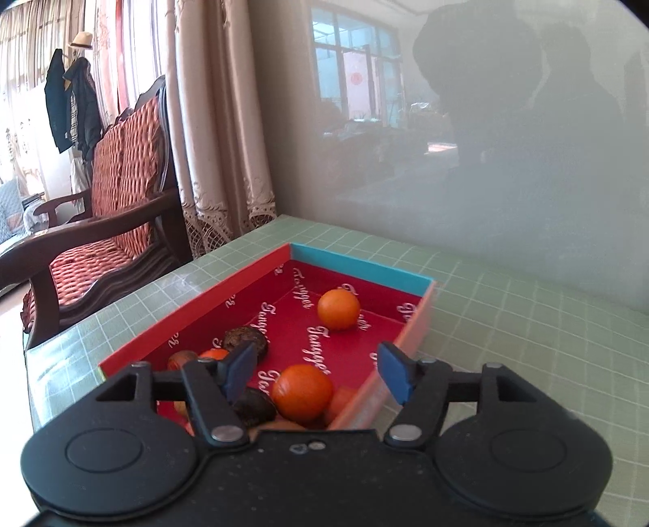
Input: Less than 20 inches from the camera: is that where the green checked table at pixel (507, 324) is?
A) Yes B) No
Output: A)
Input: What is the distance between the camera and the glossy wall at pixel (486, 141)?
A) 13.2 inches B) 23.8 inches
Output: A)
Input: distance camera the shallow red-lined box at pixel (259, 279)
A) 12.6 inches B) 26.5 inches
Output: A)
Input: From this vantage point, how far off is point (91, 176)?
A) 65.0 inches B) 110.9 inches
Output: A)
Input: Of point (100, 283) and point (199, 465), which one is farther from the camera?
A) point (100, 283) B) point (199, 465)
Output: A)
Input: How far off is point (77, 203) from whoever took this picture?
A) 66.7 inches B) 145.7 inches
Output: A)
